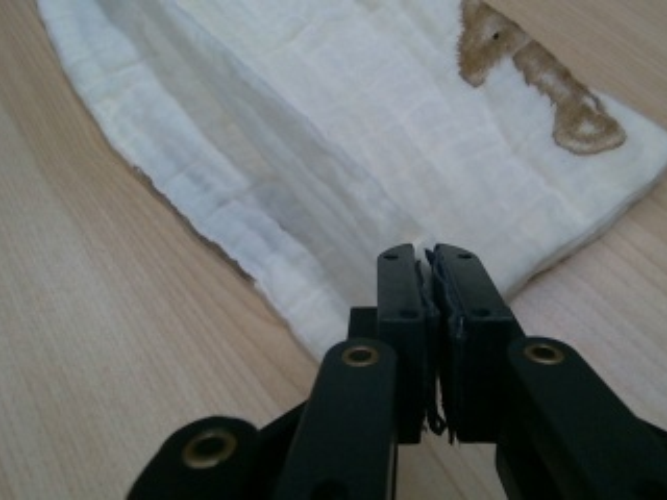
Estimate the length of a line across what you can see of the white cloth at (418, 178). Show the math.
Physical size ≈ 17.1 cm
Opposite edges: (149, 178), (657, 178)
Apparent size = 657 - 149 = 508 px
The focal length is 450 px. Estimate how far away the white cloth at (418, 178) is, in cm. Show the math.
Depth = focal length · physical size / apparent size = 450 · 17.1 / 508 = 15.1 cm
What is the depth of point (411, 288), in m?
0.083
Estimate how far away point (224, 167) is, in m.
0.154
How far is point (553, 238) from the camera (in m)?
0.140
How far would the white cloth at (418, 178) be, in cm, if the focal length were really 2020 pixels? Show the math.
Depth = focal length · physical size / apparent size = 2020 · 17.1 / 508 = 68.0 cm
